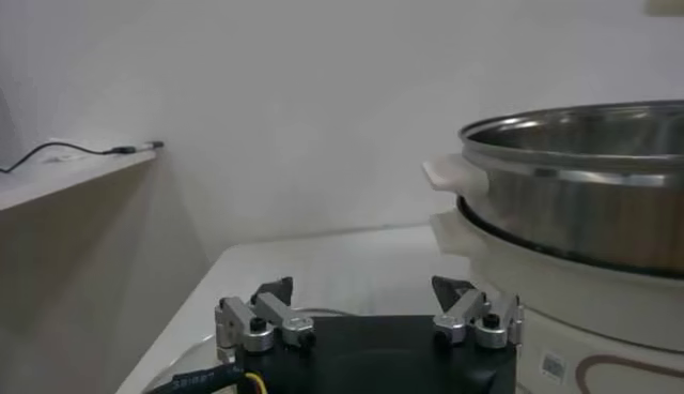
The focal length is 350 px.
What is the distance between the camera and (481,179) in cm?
28.9

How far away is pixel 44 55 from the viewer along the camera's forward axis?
66.2 cm

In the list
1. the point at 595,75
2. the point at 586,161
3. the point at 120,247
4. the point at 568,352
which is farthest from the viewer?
the point at 120,247

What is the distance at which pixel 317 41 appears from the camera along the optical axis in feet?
2.061

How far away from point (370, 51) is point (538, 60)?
0.296 meters

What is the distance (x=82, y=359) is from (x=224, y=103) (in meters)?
0.735

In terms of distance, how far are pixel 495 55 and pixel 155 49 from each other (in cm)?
61.7

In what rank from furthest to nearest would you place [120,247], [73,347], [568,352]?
[73,347] > [120,247] > [568,352]

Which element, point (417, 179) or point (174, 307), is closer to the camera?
point (417, 179)

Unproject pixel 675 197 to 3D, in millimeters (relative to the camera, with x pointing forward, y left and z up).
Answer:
(198, -189, 3)

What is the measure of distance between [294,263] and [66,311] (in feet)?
2.027

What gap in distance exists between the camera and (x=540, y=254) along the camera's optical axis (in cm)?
25.1

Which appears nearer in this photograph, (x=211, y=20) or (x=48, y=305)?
(x=211, y=20)

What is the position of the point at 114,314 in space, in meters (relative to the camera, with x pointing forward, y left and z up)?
(0.820, 0.533, -0.260)

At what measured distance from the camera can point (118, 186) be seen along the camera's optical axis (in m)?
0.728

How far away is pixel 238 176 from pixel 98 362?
61.5 centimetres

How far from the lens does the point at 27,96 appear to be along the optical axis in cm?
68.6

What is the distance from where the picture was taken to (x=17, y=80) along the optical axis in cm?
67.8

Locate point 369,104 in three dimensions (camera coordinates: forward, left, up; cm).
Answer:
(65.5, -5.0, 18.2)

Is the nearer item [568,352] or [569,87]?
[568,352]

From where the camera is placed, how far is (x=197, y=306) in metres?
0.532

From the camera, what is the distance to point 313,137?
678 millimetres

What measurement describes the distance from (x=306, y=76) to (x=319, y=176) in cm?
18.7
